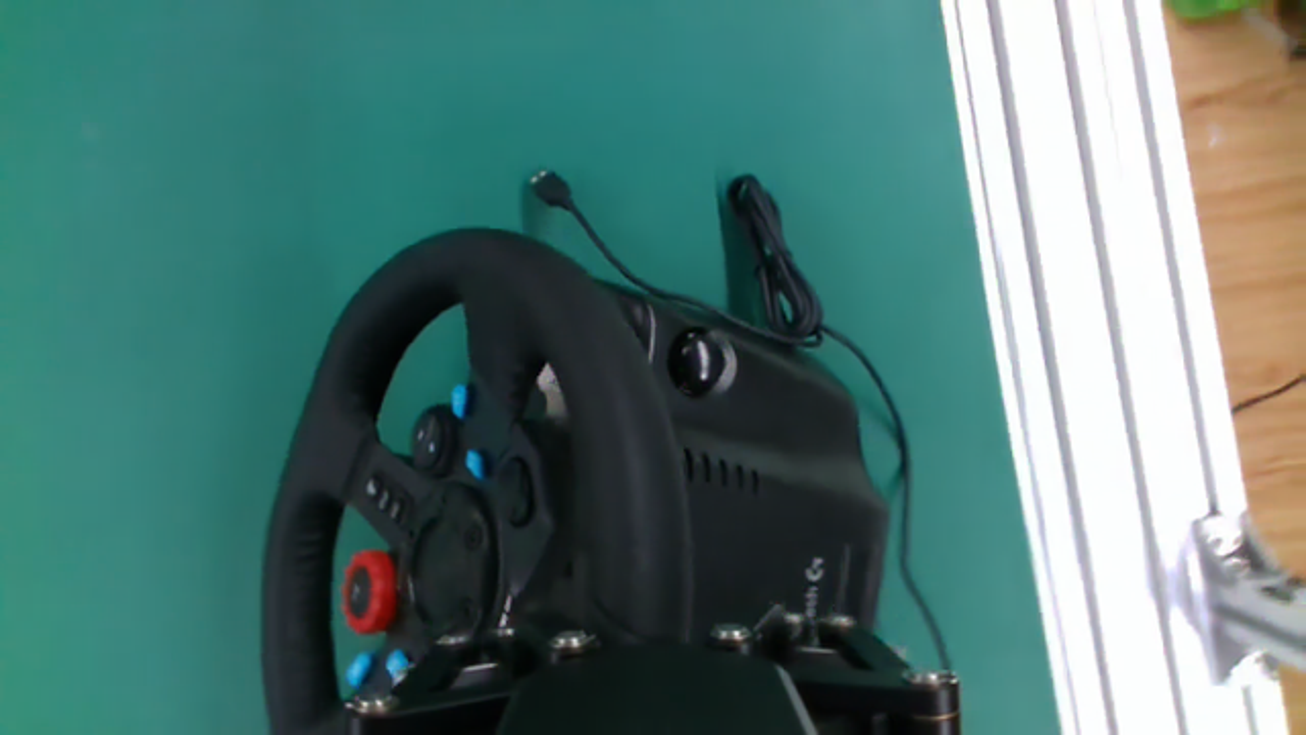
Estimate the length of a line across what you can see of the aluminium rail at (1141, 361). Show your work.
Real size ≈ 13.0 cm
Edge pixels: (1005, 386), (1220, 348)
Apparent size = sqrt((1220 - 1005)^2 + (386 - 348)^2) = 218 px
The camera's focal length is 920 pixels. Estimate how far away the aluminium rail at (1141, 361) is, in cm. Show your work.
Distance from the camera = focal length * real size / apparent size = 920 * 13.0 / 218 = 54.9 cm
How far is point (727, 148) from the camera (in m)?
0.54
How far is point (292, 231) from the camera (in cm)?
54.3
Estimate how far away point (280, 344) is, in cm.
54.3
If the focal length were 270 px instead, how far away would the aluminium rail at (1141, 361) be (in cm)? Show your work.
Distance from the camera = focal length * real size / apparent size = 270 * 13.0 / 218 = 16.1 cm
